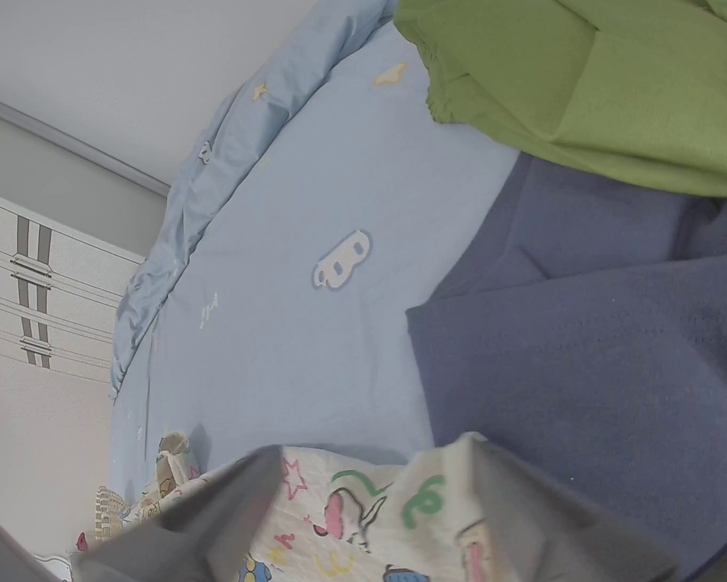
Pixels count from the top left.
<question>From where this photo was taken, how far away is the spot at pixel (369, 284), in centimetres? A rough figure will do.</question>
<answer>Approximately 16 centimetres.</answer>
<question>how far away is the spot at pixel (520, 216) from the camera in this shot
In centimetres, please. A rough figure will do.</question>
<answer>Around 11 centimetres.</answer>
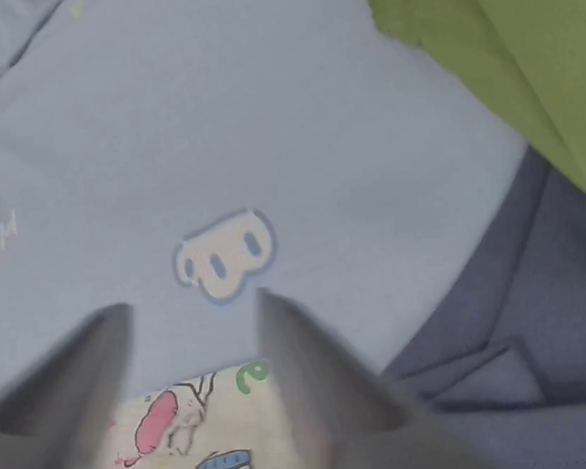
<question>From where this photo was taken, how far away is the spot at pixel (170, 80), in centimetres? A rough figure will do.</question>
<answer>Approximately 19 centimetres.</answer>
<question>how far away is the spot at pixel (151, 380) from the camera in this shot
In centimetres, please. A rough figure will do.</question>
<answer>Around 18 centimetres.</answer>
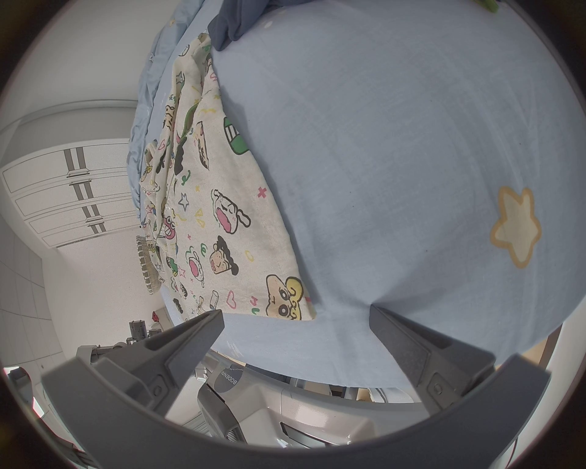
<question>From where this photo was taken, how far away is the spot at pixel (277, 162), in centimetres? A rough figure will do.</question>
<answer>Approximately 10 centimetres.</answer>
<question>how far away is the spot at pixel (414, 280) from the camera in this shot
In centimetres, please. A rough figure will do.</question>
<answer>Around 7 centimetres.</answer>
